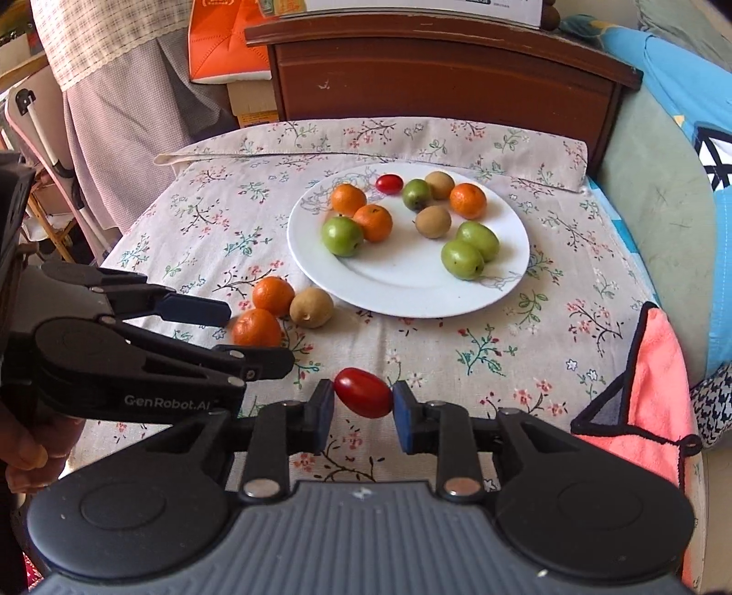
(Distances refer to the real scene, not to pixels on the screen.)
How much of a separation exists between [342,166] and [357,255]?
15.8cm

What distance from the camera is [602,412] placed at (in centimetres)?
17.4

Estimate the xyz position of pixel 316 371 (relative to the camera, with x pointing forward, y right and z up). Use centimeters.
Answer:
(20.7, -2.8, -3.9)

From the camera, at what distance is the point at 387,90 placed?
1.156ft

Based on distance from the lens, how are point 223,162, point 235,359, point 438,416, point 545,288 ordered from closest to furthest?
point 438,416, point 235,359, point 545,288, point 223,162

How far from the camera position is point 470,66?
12.03 inches

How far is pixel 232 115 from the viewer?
1.774 ft

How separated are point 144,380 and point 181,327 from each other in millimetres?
156

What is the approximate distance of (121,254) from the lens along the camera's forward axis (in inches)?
11.75

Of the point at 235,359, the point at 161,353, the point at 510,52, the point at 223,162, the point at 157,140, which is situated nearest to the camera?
the point at 161,353

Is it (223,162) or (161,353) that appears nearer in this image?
(161,353)

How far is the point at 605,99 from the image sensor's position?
0.922ft

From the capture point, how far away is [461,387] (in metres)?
0.20

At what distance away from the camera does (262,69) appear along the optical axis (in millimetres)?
416

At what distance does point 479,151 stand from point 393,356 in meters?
0.29

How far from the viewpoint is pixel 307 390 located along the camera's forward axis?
0.20m

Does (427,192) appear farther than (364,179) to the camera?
No

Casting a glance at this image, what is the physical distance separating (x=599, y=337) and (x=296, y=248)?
0.806ft

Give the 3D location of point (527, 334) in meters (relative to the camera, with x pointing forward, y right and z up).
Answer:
(0.221, 0.117, -0.019)

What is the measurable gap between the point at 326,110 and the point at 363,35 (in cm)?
11.9

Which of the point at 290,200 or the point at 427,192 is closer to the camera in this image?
the point at 427,192

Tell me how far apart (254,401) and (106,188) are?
1.967 feet

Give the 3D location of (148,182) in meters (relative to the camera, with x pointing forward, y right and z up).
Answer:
(0.534, -0.414, 0.244)
